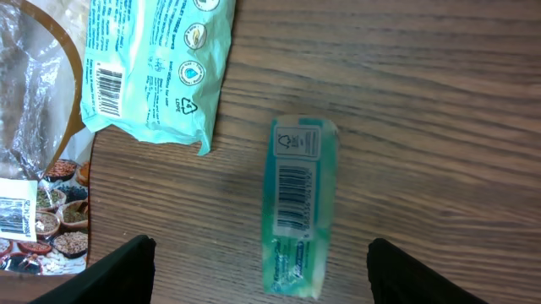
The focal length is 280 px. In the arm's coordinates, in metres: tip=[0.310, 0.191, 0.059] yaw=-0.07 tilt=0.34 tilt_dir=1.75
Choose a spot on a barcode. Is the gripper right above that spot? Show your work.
Barcode: pixel (293, 214)
Going straight down, the gripper lands at: (271, 230)
Offset right in the image ≈ 0.008 m
Offset up in the image ≈ 0.008 m
Image right, in the arm's axes = (cos(yaw), sin(yaw)) = (cos(-0.07), sin(-0.07)) = (0.998, -0.070)
Image up, in the arm's axes = (-sin(yaw), cos(yaw)) = (0.070, 0.998)
Move = offset right * image right + offset up * image up = 0.008 * (0.998, -0.070) + 0.008 * (0.070, 0.998) = (0.009, 0.007) m
Target = tip + move = (0.310, 0.191) + (0.009, 0.007) = (0.319, 0.198) m
Distance to move = sqrt(0.009^2 + 0.007^2) = 0.011 m
Lined up (within 0.02 m)? 0.011 < 0.02, so yes
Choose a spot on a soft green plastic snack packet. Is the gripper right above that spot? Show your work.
Soft green plastic snack packet: pixel (158, 40)
Going straight down, the gripper lands at: (271, 230)
Offset right in the image ≈ -0.059 m
Offset up in the image ≈ 0.085 m
Image right, in the arm's axes = (cos(yaw), sin(yaw)) = (cos(-0.07), sin(-0.07)) = (0.998, -0.070)
Image up, in the arm's axes = (-sin(yaw), cos(yaw)) = (0.070, 0.998)
Move = offset right * image right + offset up * image up = -0.059 * (0.998, -0.070) + 0.085 * (0.070, 0.998) = (-0.053, 0.089) m
Target = tip + move = (0.310, 0.191) + (-0.053, 0.089) = (0.257, 0.280) m
Distance to move = sqrt((-0.053)^2 + 0.089^2) = 0.104 m
Lined up (within 0.02 m)? 0.104 >= 0.02, so no
